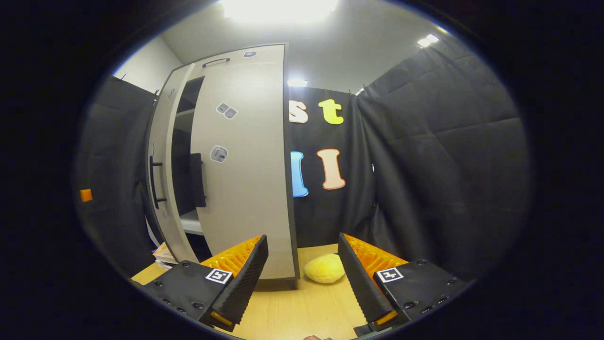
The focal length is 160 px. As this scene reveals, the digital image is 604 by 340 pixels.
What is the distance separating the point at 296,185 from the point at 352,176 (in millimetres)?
389

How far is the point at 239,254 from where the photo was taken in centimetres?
9.8

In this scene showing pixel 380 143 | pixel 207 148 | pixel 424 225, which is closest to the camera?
pixel 207 148

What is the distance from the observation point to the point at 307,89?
973mm

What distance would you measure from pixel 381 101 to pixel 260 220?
3.112 feet

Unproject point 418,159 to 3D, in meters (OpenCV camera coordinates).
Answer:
(0.525, -0.072, 0.535)

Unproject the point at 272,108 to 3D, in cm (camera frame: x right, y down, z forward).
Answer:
(-7.1, -16.7, 30.7)

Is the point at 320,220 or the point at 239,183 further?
the point at 320,220

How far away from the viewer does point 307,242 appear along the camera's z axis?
0.835m

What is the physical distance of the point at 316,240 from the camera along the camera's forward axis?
0.851 meters

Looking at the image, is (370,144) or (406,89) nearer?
(406,89)

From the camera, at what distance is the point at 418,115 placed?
49.2 centimetres

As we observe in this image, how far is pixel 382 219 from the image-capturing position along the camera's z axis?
0.822 meters

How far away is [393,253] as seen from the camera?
655mm

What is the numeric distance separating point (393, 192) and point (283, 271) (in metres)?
0.699

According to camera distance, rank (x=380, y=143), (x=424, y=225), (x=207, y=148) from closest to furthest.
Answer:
1. (x=207, y=148)
2. (x=424, y=225)
3. (x=380, y=143)

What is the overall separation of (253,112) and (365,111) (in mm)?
909

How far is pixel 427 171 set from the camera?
0.487 metres

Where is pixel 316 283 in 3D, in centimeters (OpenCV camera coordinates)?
(5.3, 48.8, 43.9)

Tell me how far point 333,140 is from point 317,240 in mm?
726

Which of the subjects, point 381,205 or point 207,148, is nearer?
point 207,148

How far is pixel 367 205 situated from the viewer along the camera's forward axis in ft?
2.914

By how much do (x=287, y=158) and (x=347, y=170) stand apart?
0.685m
